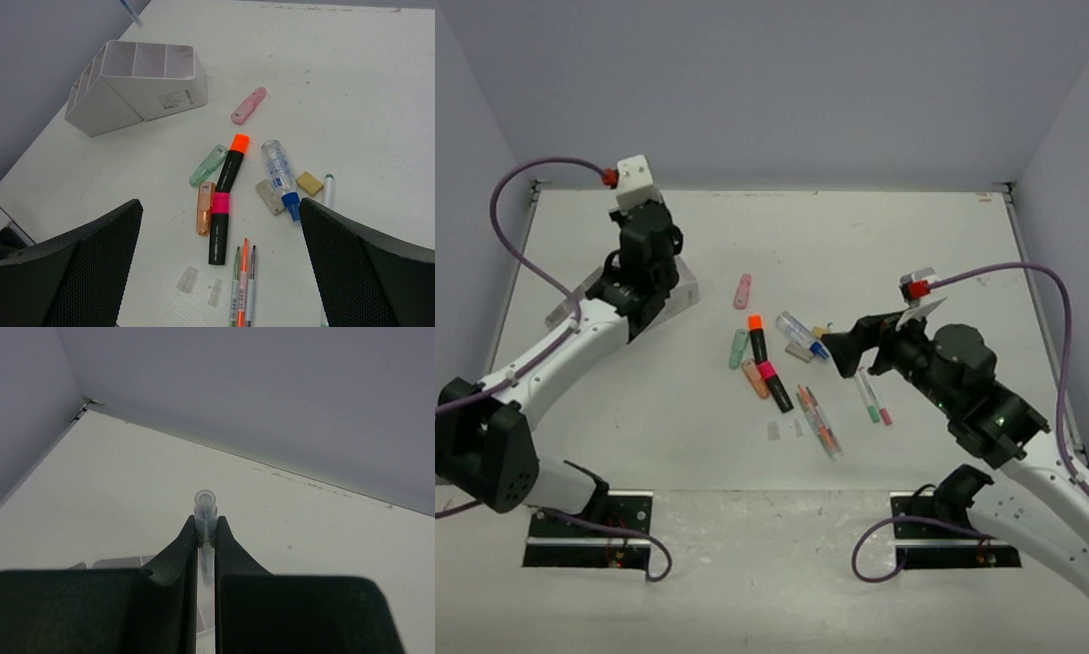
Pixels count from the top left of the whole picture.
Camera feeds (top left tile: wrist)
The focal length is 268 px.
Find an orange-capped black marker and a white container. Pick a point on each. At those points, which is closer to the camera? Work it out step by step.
Orange-capped black marker: pixel (231, 163), depth ≈ 43.0 cm
White container: pixel (156, 96), depth ≈ 49.3 cm
Depths: 43.0 < 49.3
Closer: orange-capped black marker
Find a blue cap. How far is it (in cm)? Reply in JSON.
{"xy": [291, 199], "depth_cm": 36.3}
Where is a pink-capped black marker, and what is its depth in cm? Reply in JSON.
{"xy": [217, 228], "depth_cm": 38.8}
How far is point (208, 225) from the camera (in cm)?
40.3
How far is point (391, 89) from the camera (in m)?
0.417
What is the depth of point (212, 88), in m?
0.544
